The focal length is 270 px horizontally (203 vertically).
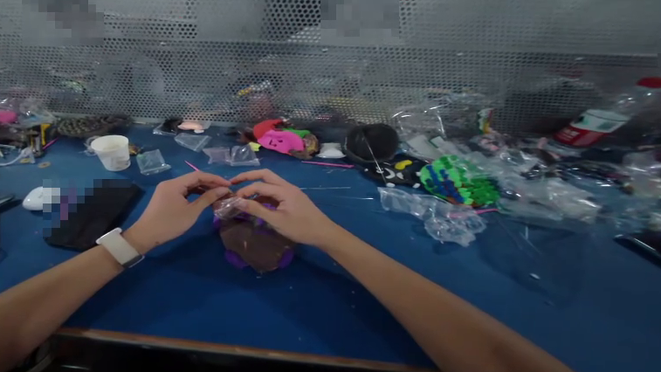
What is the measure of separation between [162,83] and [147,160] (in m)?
0.54

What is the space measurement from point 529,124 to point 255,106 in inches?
27.05

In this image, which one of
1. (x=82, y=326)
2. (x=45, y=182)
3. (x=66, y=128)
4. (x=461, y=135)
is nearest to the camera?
(x=82, y=326)

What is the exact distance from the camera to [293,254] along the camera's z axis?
397 millimetres

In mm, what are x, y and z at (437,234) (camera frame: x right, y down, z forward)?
(147, 93, 529)

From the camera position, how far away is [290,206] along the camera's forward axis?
0.34 metres

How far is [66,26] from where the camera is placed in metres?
0.67

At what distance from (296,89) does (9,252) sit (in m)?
0.92

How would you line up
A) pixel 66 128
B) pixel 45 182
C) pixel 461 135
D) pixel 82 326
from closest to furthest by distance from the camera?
pixel 82 326 < pixel 45 182 < pixel 66 128 < pixel 461 135

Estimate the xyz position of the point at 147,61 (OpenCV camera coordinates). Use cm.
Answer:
(-66.5, -64.3, 83.5)

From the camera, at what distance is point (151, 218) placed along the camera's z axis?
285 mm

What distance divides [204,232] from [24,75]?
3.406 ft

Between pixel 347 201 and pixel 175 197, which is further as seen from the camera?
pixel 347 201

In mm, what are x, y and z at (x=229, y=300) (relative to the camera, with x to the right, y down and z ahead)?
(-116, 182, 328)

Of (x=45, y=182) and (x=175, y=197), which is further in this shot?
(x=45, y=182)

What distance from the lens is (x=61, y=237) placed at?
11.44 inches

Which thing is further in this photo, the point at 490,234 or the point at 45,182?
the point at 490,234

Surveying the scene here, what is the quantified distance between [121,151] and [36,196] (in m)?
0.17

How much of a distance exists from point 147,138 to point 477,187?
0.68 meters

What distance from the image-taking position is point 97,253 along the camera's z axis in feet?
0.79

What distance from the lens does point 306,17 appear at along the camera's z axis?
1.16 m

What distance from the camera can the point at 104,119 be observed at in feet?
1.67

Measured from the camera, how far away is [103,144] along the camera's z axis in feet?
1.28
